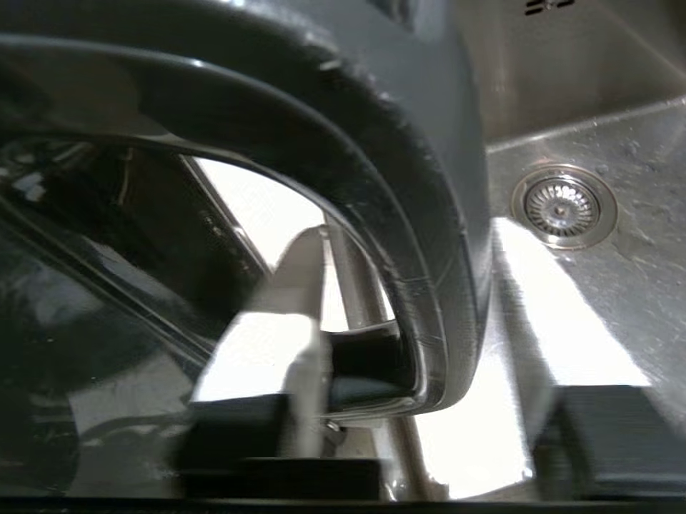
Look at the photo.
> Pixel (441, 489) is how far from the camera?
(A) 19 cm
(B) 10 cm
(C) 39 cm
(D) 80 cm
C
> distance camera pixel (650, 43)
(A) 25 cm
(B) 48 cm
B
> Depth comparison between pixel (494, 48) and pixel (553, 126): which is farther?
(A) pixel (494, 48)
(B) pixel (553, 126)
B
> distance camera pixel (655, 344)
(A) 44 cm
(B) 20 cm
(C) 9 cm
A
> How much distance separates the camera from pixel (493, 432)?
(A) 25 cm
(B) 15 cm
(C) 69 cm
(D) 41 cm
D
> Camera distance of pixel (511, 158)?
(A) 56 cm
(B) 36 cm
A
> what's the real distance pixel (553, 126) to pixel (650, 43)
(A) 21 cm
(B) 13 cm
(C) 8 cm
B
